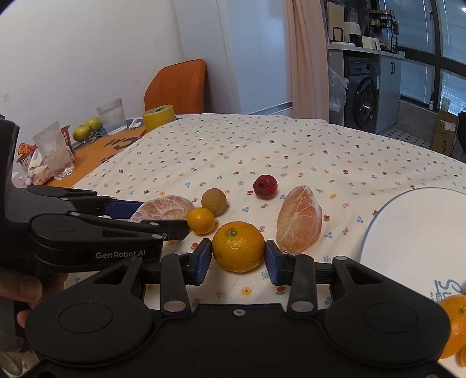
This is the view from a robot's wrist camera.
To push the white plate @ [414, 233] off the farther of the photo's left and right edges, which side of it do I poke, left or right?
right
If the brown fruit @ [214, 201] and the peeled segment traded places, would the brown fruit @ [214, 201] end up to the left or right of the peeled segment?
right
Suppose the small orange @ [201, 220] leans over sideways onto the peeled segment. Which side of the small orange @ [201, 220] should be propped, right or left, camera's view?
right
